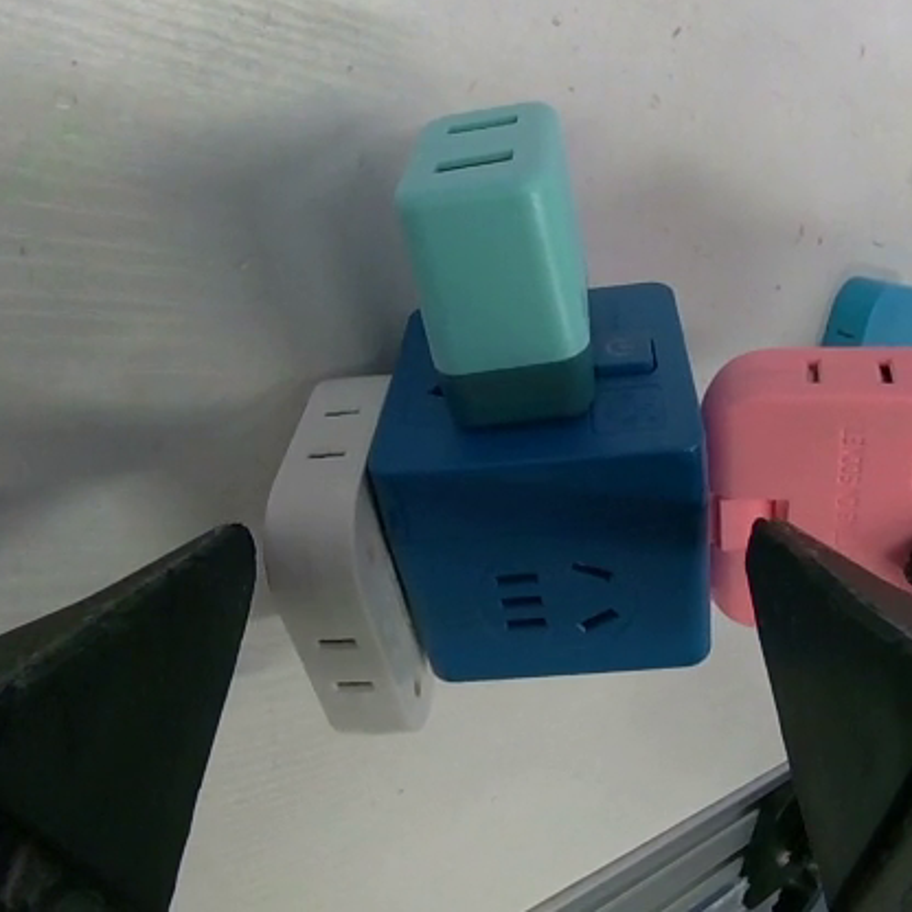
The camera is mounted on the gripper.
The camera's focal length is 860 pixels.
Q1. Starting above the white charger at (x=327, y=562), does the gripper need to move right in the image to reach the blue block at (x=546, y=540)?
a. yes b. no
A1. a. yes

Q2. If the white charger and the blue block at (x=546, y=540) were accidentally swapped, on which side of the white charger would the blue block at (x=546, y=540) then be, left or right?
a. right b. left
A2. b. left

